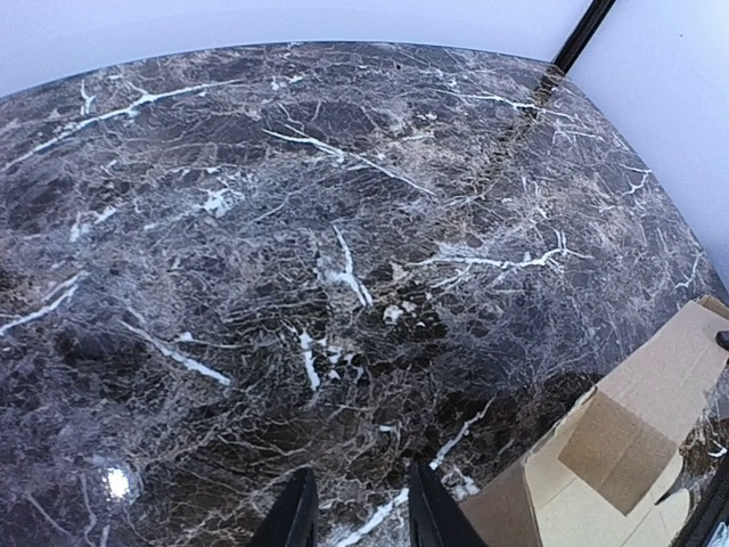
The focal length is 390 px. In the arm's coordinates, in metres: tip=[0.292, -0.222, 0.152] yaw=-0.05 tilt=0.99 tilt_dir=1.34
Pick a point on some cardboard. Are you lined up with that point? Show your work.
Cardboard: at (600, 473)
Going straight down, the gripper lands at: (301, 484)
Gap right in the picture ≈ 0.116 m
Gap up in the picture ≈ -0.007 m (measured parallel to the ground, though from here the point appears above the landing spot)
Picture right, in the arm's axes = (cos(yaw), sin(yaw)) = (cos(-0.05), sin(-0.05)) = (0.999, -0.050)
Picture up, in the arm's axes = (-sin(yaw), cos(yaw)) = (0.050, 0.999)
Move = gap right × picture right + gap up × picture up = 0.116 × (0.999, -0.050) + (-0.007) × (0.050, 0.999) = (0.116, -0.013) m
Goal = tip + move = (0.292, -0.222) + (0.116, -0.013) = (0.408, -0.235) m
Length of the move = √(0.116² + (-0.013)²) = 0.117 m
Lined up (within 0.02 m)? 0.117 ≥ 0.02, so no
